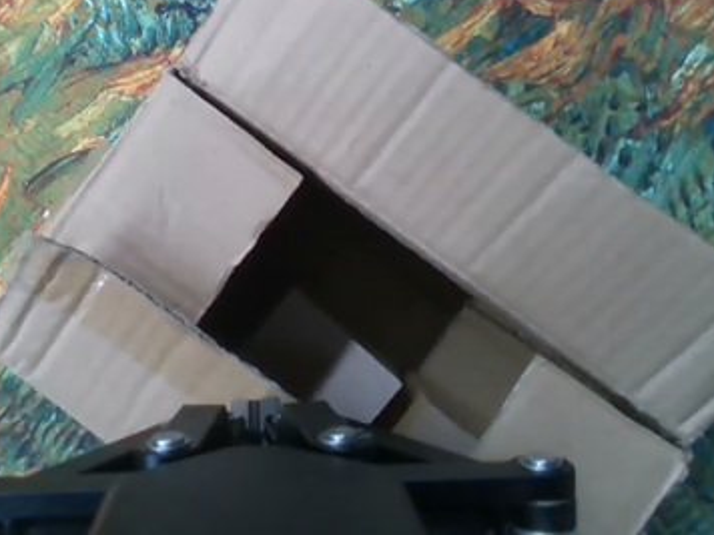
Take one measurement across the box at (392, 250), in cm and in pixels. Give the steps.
Physical span ≈ 20.3 cm
Opposite edges: (161, 82), (685, 463)
Span in the image = √((685 − 161)² + (463 − 82)²) = 648 px
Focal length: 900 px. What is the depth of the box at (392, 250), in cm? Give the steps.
Distance = focal length × physical span / span in the image = 900 × 20.3 / 648 = 28.2 cm
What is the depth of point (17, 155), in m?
0.433
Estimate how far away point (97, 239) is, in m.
0.289
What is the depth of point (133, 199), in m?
0.288
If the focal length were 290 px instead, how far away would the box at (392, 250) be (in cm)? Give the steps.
Distance = focal length × physical span / span in the image = 290 × 20.3 / 648 = 9.1 cm
